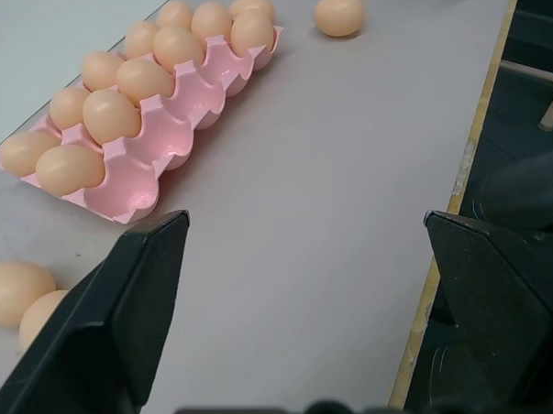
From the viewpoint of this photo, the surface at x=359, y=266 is 20.8 cm away.
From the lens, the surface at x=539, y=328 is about 6.1 cm away.
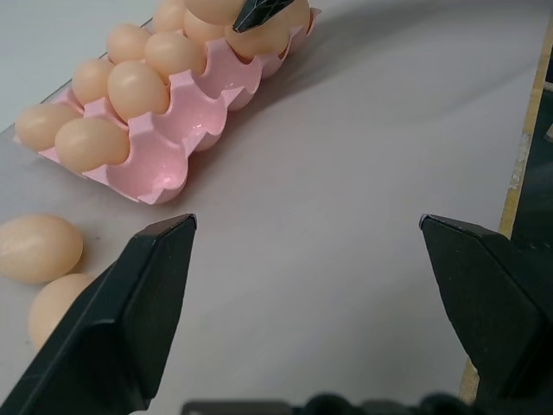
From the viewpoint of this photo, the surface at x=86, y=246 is 20.4 cm away.
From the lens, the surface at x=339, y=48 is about 29.4 cm away.
